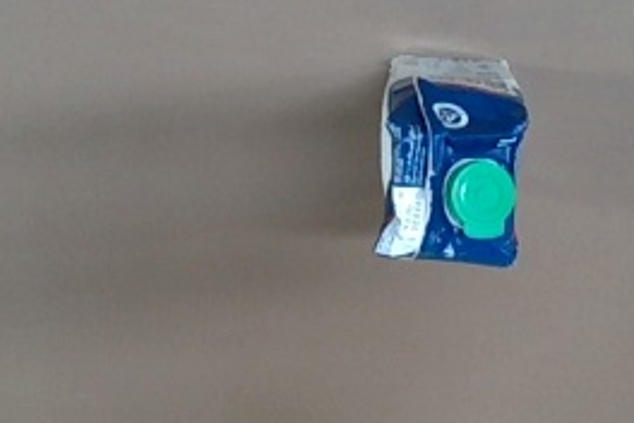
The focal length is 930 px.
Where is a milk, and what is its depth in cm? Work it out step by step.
Location: (452, 193)
Edges: (382, 156), (514, 163)
Apparent span = √((514 − 382)² + (163 − 156)²) = 132 px
True span ≈ 6.1 cm
Distance from the camera = focal length × true span / apparent span = 930 × 6.1 / 132 = 43.0 cm
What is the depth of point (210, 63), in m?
0.610
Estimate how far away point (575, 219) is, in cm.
62.6
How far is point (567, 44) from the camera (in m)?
0.600
